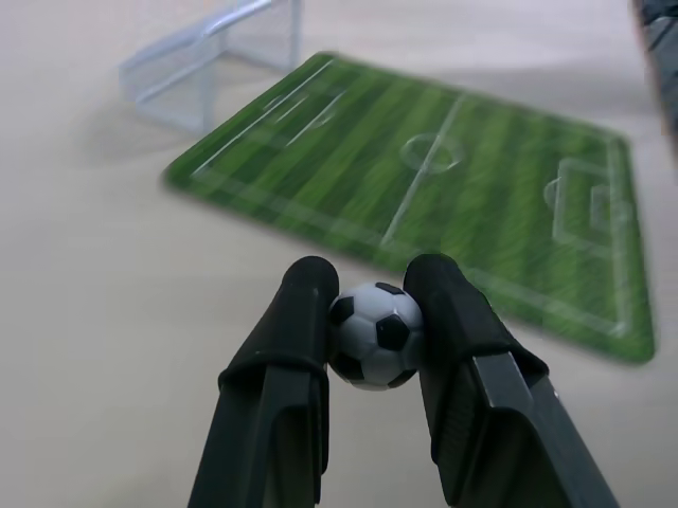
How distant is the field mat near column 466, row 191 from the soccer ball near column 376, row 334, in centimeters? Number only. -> 17
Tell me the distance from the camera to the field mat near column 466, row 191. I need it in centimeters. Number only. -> 22
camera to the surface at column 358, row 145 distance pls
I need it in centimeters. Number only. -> 25
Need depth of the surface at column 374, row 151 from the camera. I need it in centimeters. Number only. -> 24
